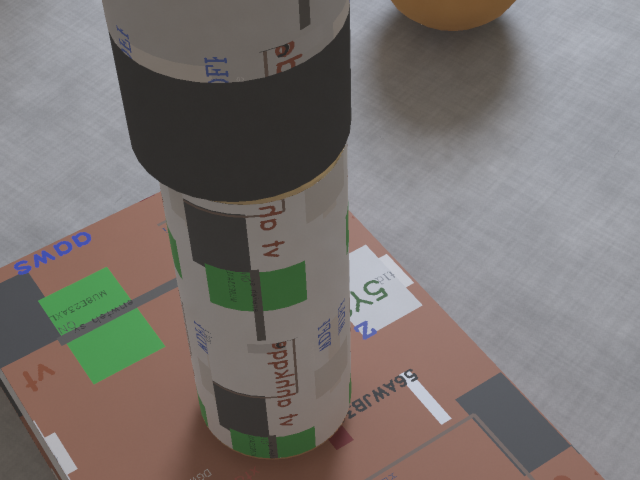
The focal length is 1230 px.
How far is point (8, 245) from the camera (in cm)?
52.9
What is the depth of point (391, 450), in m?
0.418
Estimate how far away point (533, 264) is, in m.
0.514
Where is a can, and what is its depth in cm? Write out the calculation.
Position in the image: (268, 312)
Opposite edges: (185, 324), (349, 294)
Size in pixels = sqrt((349 - 185)^2 + (324 - 294)^2) = 167 px
Physical size ≈ 5.1 cm
Distance = focal length * physical size / size in pixels = 1230 * 5.1 / 167 = 37.6 cm
